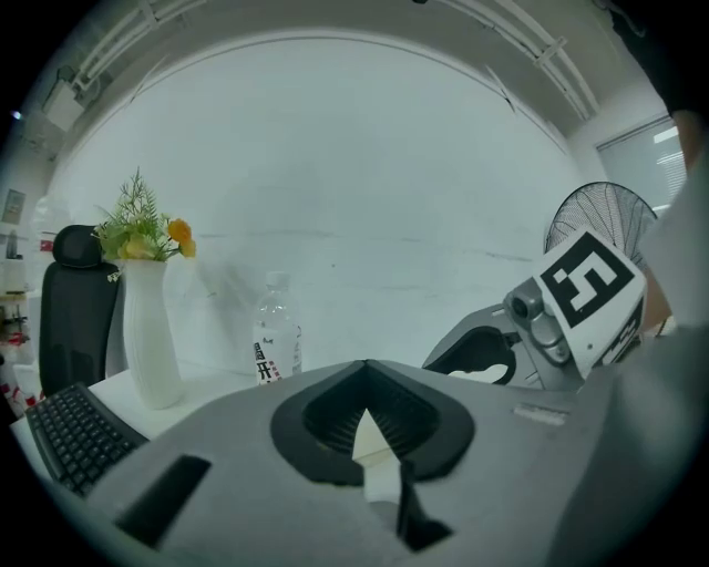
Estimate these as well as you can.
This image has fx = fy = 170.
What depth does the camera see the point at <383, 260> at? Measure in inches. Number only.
13.7
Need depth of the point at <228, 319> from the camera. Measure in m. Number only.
0.302
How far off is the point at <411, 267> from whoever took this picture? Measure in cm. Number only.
35.8
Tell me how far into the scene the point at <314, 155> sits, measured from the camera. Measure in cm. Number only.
32.8
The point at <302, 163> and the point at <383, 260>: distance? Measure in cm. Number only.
28.9
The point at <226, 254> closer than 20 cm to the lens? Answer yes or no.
no
